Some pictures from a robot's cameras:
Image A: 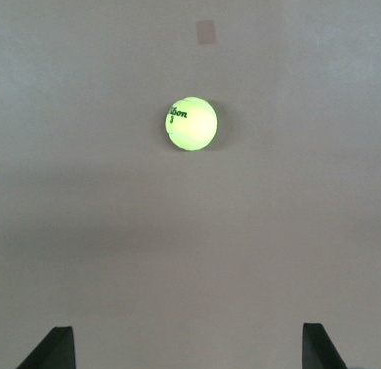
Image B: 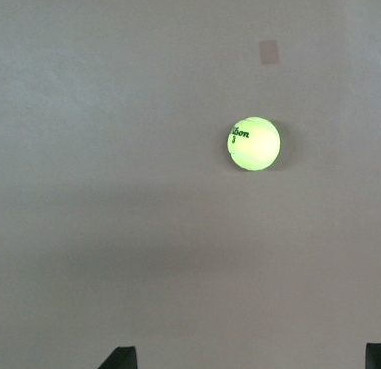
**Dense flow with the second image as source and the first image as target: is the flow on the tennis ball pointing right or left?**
Left.

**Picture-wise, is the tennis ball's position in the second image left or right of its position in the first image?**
Right.

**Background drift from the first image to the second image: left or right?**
Right.

